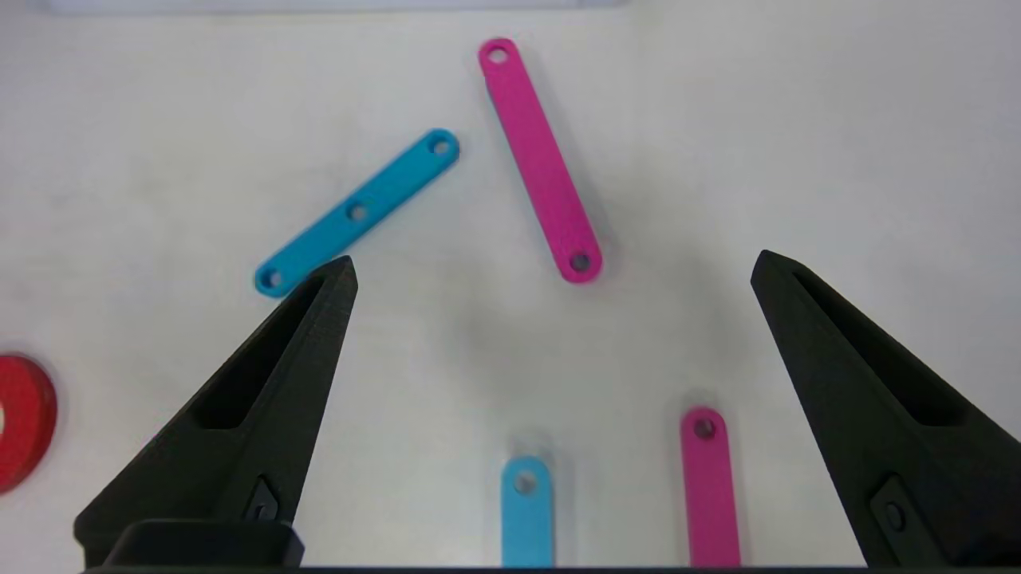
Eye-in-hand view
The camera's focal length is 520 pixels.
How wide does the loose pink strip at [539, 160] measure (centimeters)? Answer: 2.1cm
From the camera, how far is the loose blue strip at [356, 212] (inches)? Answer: 9.8in
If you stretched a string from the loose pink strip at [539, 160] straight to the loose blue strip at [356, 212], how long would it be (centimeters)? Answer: 9.1cm
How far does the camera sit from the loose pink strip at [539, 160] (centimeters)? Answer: 23.7cm
